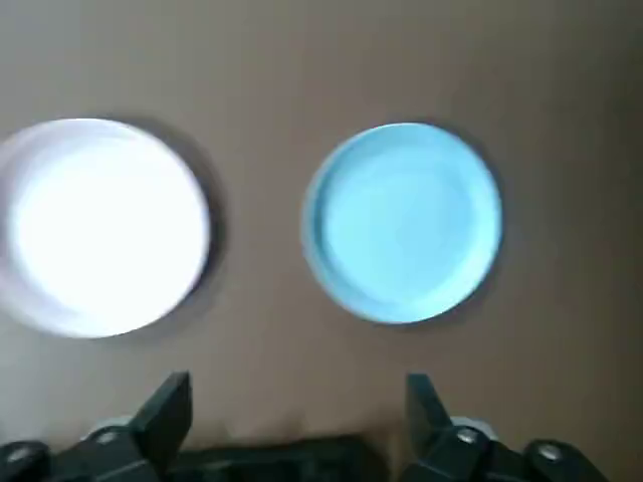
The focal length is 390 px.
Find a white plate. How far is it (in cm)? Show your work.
Location: (105, 218)
Opposite edges: (104, 119), (104, 335)
Span in pixels = 335 - 119 = 216 px
True span ≈ 18.8 cm
Depth = focal length × true span / span in pixels = 390 × 18.8 / 216 = 33.9 cm
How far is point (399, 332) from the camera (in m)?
0.388
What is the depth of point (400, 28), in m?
0.362
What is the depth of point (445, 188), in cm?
37.8
